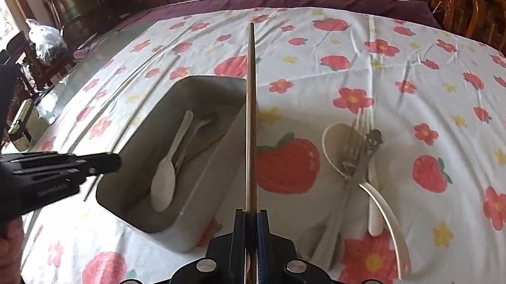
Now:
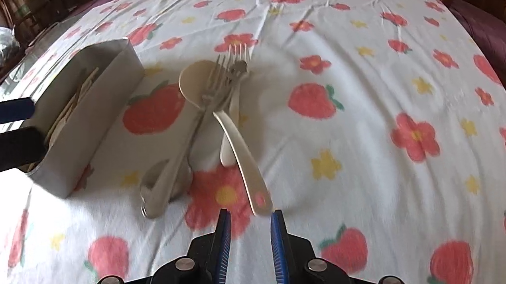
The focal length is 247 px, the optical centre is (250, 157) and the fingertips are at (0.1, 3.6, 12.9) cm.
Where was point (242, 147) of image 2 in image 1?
[394, 222]
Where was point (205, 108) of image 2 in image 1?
[350, 177]
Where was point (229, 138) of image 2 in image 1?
[383, 212]
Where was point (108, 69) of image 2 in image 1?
[240, 117]
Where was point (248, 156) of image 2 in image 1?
[398, 231]
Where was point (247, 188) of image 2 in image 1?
[398, 257]
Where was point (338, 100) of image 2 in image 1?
[448, 174]
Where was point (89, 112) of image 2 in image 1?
[221, 163]
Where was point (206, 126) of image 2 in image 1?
[352, 195]
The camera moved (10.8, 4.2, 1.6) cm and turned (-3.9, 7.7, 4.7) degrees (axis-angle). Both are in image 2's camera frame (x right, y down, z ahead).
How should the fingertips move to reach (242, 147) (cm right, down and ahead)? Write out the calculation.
Match in image 1: (394, 222)
Lens distortion: too large to triangulate
Depth by eye ~ 18.7 cm
Right of the camera = (x - centre x) * depth / focal length = (242 - 250) * 18.7 / 247 = -0.6 cm
Down from the camera = (y - centre y) * depth / focal length = (147 - 157) * 18.7 / 247 = -0.8 cm
From the fingertips = (right, down, depth) - fingertips = (-0.6, -0.8, 18.7) - (0.1, 3.6, 12.9) = (-0.7, -4.4, 5.8) cm
Is that point where the fingertips would close? no
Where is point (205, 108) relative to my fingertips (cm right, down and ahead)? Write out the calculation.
Match in image 1: (350, 177)
Lens distortion: small
Corrected for the turn = (350, 177) rotated by (3.9, -7.7, -4.7) degrees = (314, 153)
Parallax in x = 314 - 205 = 109 px
Pixels from centre = 314 - 250 = 64 px
Depth = (focal length * move right - pixels from centre * move ahead) / parallax = (247 * 10.8 - 64 * 1.6) / 109 = (2667.6 - 102.4) / 109 = 2565.2 / 109 = 23.5 cm
Right of the camera ~ -4.5 cm
Down from the camera ~ -4.9 cm
From the fingertips = (right, down, depth) - fingertips = (-4.5, -4.9, 23.5) - (0.1, 3.6, 12.9) = (-4.6, -8.5, 10.6) cm
Is that point where the fingertips would close? no
